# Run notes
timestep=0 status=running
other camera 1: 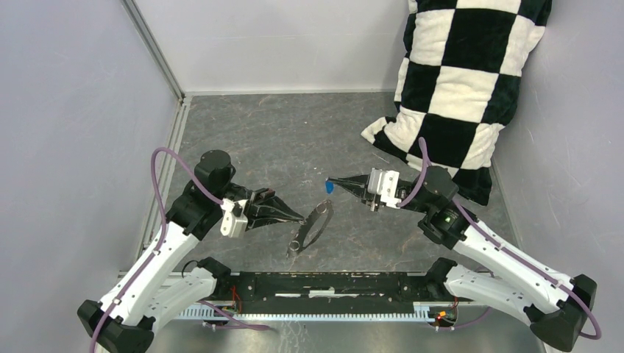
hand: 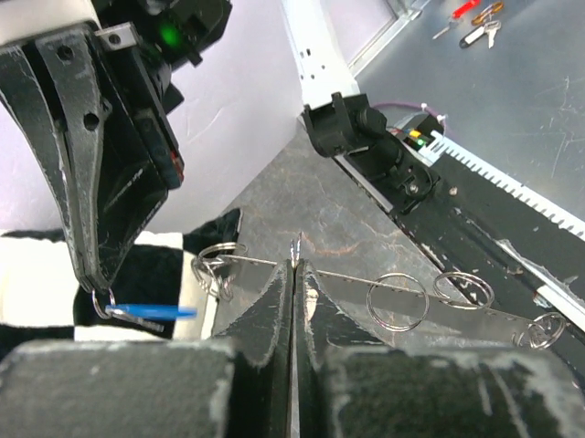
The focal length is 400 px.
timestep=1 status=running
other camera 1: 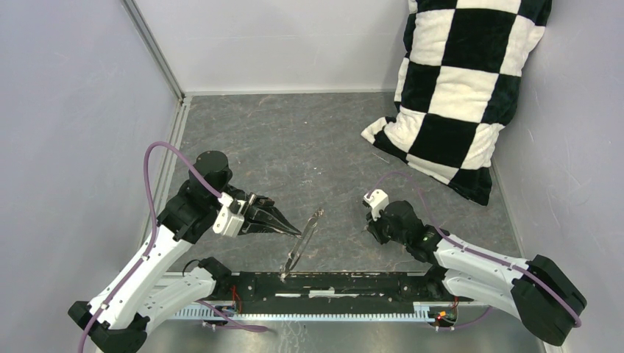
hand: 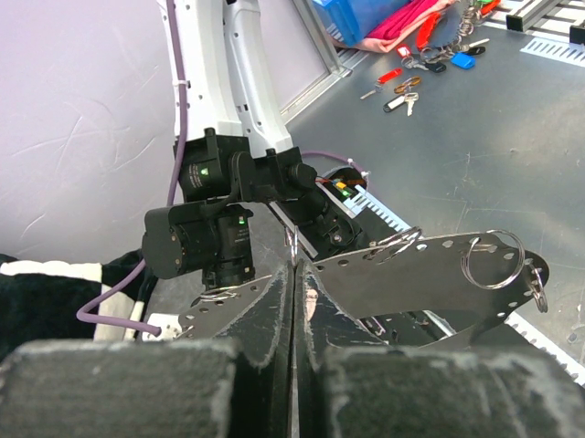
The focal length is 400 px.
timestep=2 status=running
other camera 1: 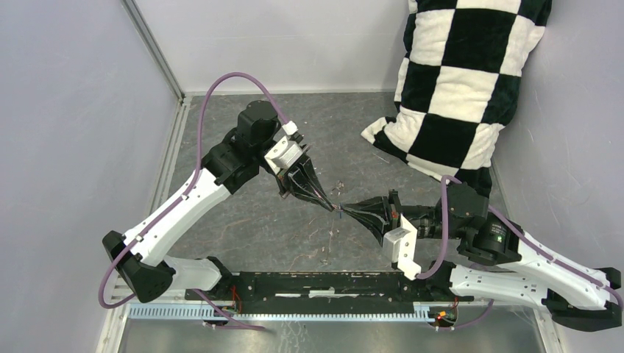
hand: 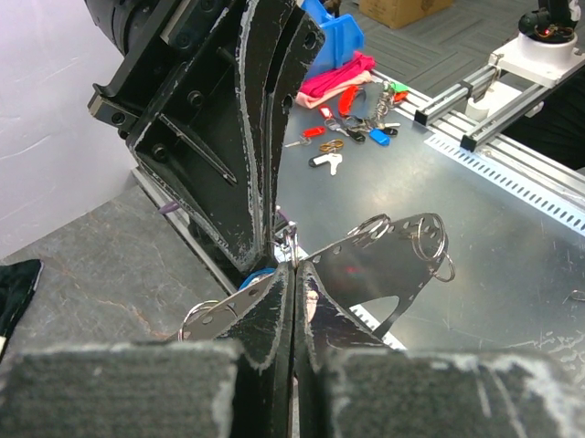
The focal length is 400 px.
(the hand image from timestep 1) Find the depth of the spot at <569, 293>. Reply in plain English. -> The spot at <569, 293> appears at a camera distance of 39.2cm.
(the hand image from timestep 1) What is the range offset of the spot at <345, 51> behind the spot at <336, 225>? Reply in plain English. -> From the camera, the spot at <345, 51> is more distant than the spot at <336, 225> by 29.3cm.
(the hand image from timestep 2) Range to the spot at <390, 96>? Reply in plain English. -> Seen from the camera, the spot at <390, 96> lies at a depth of 84.4cm.
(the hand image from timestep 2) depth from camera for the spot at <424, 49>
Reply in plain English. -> The spot at <424, 49> is at a depth of 252.2cm.
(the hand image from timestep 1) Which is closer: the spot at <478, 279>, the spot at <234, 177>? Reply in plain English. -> For the spot at <478, 279> versus the spot at <234, 177>, closer to the camera is the spot at <478, 279>.
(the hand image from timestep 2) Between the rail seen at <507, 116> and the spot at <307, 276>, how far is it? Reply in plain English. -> The estimated distance from the rail seen at <507, 116> to the spot at <307, 276> is 78.0cm.
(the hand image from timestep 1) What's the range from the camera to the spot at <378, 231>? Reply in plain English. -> Looking through the camera, the spot at <378, 231> is about 55.3cm away.
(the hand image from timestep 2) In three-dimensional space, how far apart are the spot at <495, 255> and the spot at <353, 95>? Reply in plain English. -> The spot at <495, 255> and the spot at <353, 95> are 45.8cm apart.
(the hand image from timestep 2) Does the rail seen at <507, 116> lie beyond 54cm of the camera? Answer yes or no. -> Yes.
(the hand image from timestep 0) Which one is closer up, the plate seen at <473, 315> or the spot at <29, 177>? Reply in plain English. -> The nearer to the camera, of the plate seen at <473, 315> and the spot at <29, 177>, is the plate seen at <473, 315>.
